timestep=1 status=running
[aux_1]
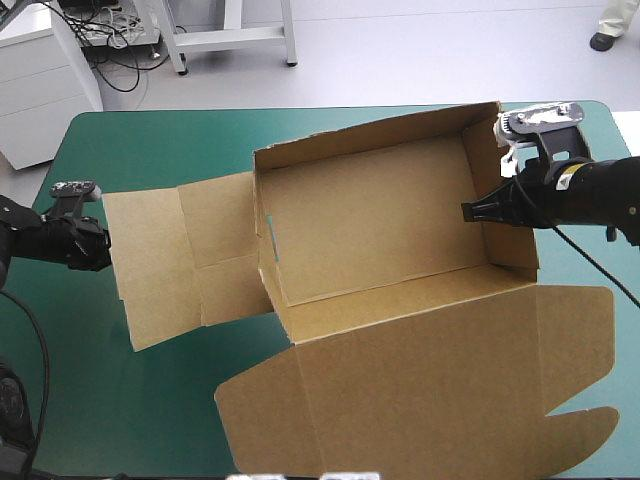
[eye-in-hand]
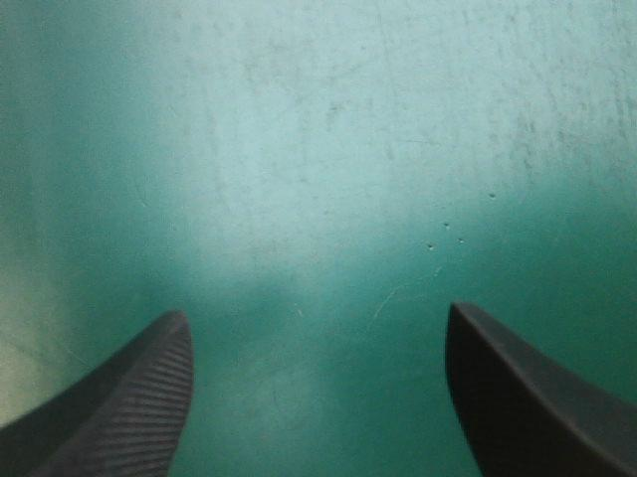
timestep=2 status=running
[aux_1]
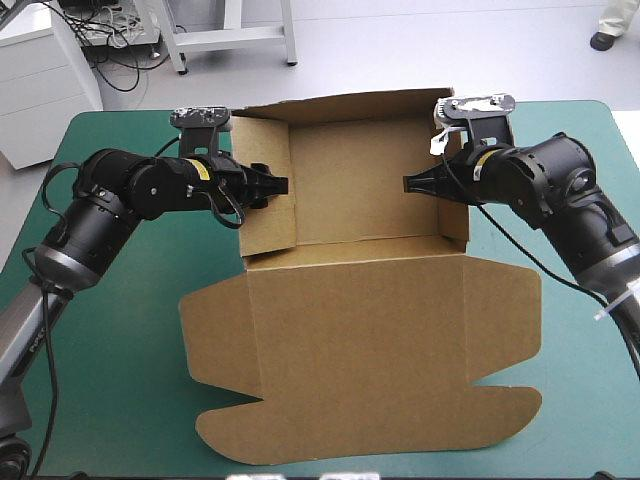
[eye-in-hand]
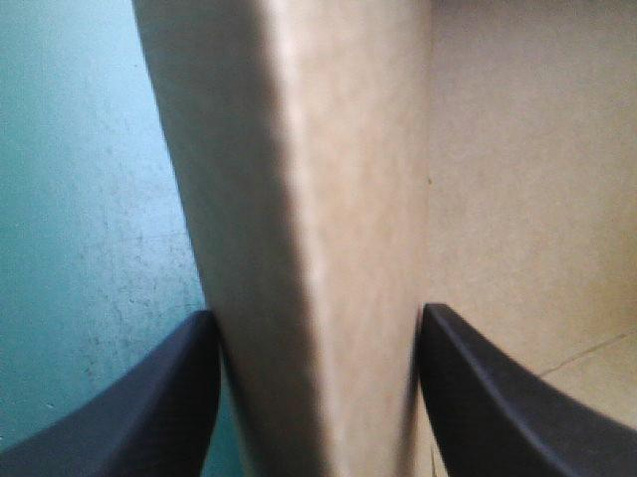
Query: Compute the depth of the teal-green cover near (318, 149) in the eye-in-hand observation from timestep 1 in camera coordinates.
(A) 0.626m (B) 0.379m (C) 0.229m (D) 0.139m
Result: (C)
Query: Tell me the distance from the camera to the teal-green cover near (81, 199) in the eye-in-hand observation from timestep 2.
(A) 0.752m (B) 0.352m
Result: (B)
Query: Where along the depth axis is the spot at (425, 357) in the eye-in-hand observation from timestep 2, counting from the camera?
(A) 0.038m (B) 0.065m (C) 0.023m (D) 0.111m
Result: (D)
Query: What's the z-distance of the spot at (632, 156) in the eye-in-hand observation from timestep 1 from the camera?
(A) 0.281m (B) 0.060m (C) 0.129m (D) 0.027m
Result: (A)
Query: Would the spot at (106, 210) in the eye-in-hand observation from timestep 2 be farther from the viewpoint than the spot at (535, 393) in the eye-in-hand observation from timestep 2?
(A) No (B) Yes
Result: (B)
